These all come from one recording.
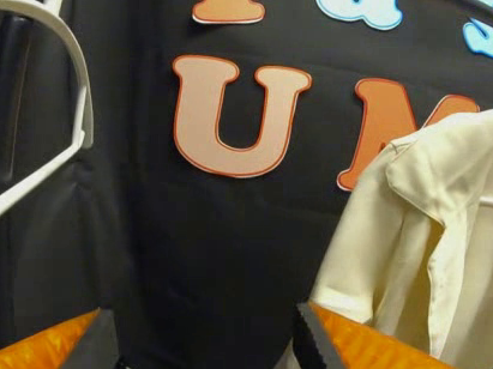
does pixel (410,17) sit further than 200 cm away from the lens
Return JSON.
{"answer": false}
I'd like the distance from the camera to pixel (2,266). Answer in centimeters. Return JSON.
{"answer_cm": 17.3}
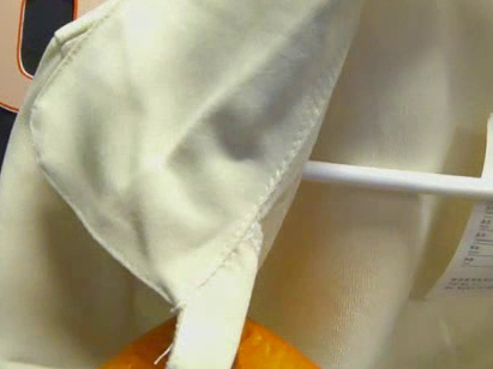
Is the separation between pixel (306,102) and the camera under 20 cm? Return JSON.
{"answer": true}
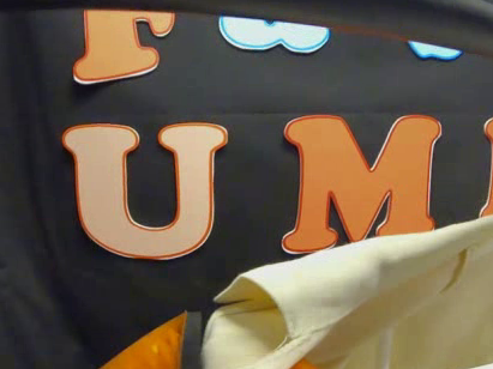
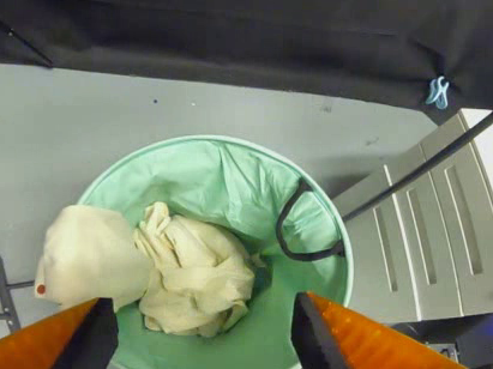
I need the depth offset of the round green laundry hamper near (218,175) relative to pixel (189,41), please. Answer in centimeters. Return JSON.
{"answer_cm": -37.6}
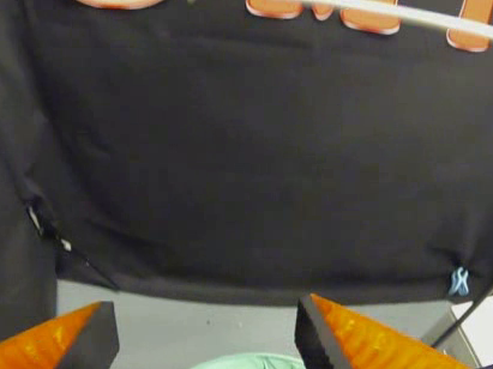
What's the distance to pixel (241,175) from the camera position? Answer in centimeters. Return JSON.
{"answer_cm": 104.1}
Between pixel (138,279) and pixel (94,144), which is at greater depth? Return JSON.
{"answer": "pixel (138,279)"}
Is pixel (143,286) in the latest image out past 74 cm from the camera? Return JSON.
{"answer": true}
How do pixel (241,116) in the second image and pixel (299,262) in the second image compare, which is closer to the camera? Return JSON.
{"answer": "pixel (241,116) in the second image"}
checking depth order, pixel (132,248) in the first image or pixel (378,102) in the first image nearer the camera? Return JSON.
{"answer": "pixel (378,102) in the first image"}
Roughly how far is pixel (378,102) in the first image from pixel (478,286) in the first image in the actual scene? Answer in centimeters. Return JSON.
{"answer_cm": 68.1}
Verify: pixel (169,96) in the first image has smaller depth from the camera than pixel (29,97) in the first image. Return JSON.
{"answer": false}
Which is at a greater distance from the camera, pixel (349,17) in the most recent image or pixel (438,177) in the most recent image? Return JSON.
{"answer": "pixel (438,177) in the most recent image"}
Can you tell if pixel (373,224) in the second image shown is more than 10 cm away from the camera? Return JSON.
{"answer": true}
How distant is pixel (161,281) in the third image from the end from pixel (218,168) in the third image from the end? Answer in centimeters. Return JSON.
{"answer_cm": 31.6}
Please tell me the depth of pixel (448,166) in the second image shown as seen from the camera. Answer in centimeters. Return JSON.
{"answer_cm": 12.2}
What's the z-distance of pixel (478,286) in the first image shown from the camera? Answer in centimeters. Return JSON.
{"answer_cm": 35.7}
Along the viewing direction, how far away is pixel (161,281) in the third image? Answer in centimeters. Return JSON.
{"answer_cm": 82.1}
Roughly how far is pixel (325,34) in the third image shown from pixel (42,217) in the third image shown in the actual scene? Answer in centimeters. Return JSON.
{"answer_cm": 81.7}
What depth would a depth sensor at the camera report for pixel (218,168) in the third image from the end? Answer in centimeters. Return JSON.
{"answer_cm": 78.2}
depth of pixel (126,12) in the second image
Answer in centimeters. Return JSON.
{"answer_cm": 10.1}
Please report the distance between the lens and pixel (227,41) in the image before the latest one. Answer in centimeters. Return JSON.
{"answer_cm": 101.3}
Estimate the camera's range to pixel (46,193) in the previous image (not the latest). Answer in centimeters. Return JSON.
{"answer_cm": 94.9}
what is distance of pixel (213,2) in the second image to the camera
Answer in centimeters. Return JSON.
{"answer_cm": 9.5}
